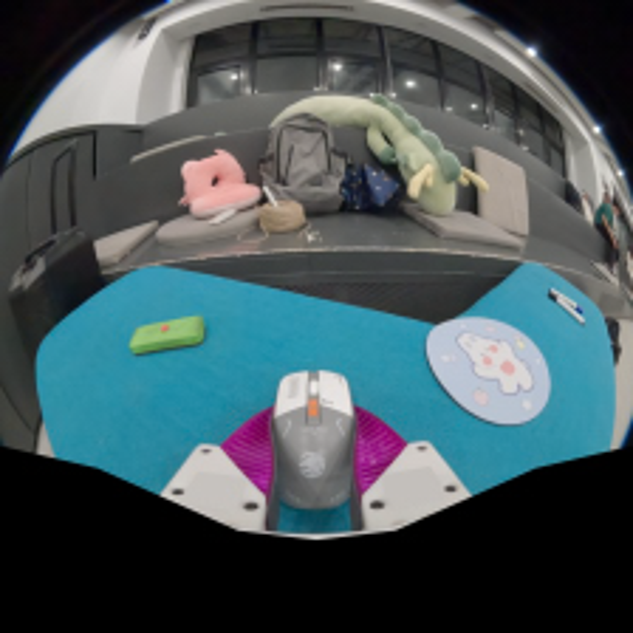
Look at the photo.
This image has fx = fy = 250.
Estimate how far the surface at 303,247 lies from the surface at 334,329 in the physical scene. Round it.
My estimate is 0.34 metres.
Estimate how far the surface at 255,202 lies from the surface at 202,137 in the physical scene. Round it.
My estimate is 0.54 metres.
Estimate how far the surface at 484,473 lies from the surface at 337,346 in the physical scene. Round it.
My estimate is 0.22 metres.
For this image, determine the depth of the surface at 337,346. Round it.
Somewhere near 0.29 metres.
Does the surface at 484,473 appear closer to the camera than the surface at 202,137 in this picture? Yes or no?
yes
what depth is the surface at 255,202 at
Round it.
0.87 metres.
